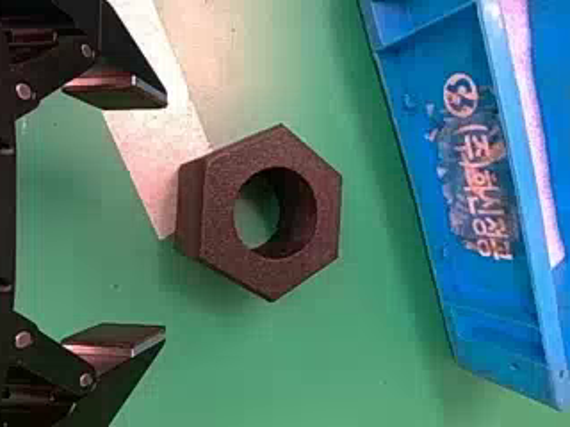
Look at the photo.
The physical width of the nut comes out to 10 centimeters.
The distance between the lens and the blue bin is 32 centimeters.
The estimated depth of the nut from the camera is 19 centimeters.
